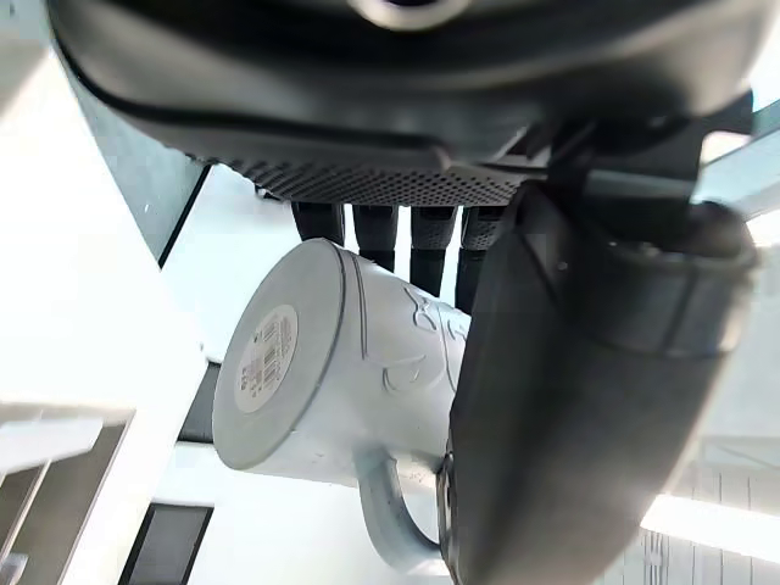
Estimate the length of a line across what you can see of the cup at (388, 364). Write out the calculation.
Physical size ≈ 5.8 cm
Edge pixels: (324, 481), (427, 295)
Size in pixels = √((427 - 324)² + (481 - 295)²) = 213 px
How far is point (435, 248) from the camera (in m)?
0.145
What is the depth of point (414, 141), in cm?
5.2
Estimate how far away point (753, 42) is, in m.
0.037
